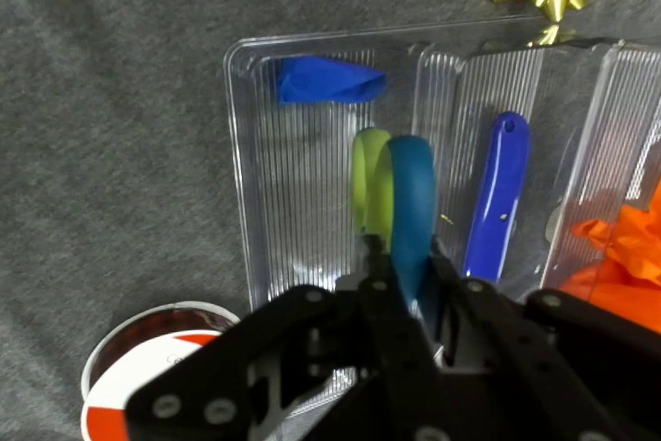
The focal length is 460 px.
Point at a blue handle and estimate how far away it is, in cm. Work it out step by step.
Location: (509, 150)
Endpoints: (479, 192), (518, 200)
Size in the image = sqrt((518 - 479)^2 + (200 - 192)^2) = 40 px
Real size ≈ 2.3 cm
Distance = focal length * real size / size in the image = 460 * 2.3 / 40 = 26.4 cm
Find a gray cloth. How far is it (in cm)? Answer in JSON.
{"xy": [79, 228], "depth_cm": 21.8}
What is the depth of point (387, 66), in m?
0.248
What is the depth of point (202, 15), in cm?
20.1
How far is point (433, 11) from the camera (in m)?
0.250
